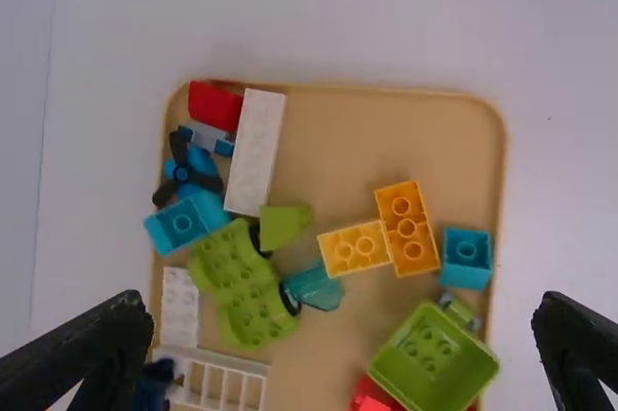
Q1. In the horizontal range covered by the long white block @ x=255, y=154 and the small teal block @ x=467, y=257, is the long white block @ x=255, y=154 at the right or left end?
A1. left

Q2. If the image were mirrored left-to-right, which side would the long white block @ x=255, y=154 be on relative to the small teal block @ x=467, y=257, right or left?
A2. right

